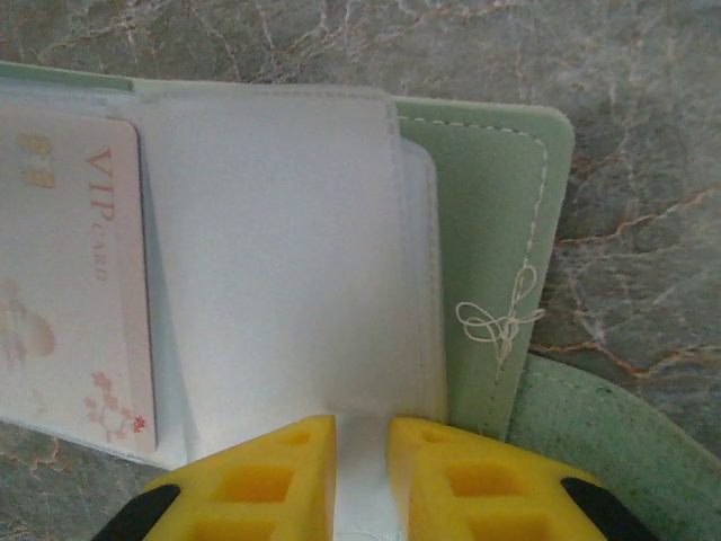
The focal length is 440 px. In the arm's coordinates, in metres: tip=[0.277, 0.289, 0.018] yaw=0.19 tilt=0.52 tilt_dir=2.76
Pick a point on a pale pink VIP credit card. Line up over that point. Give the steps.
Pale pink VIP credit card: pixel (76, 382)
Spot straight below the gripper: (366, 432)
Gap right in the image ≈ -0.078 m
Gap up in the image ≈ 0.000 m
Image right, in the arm's axes = (cos(yaw), sin(yaw)) = (cos(0.19), sin(0.19)) = (0.982, 0.189)
Image up, in the arm's axes = (-sin(yaw), cos(yaw)) = (-0.189, 0.982)
Move = gap right × image right + gap up × image up = -0.078 × (0.982, 0.189) + 0.000 × (-0.189, 0.982) = (-0.077, -0.015) m
New position = tip + move = (0.277, 0.289) + (-0.077, -0.015) = (0.200, 0.274) m
Distance to move = √((-0.077)² + (-0.015)²) = 0.078 m
Lined up to begin with (within 0.02 m)? 0.078 ≥ 0.02, so no
